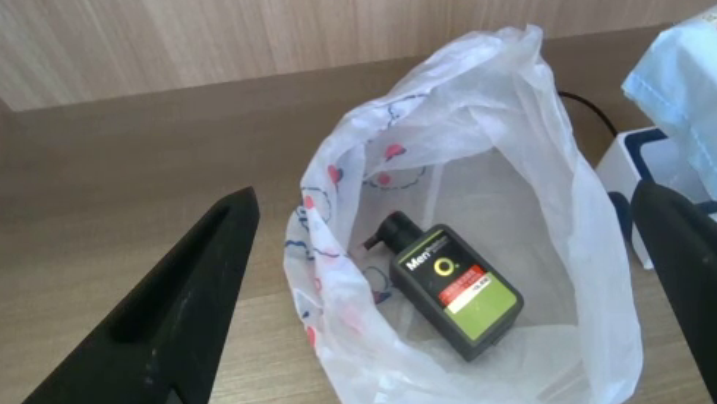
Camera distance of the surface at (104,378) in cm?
7.4 cm

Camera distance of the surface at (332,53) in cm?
53.2 cm

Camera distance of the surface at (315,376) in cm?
36.9 cm

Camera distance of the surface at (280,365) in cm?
37.5 cm

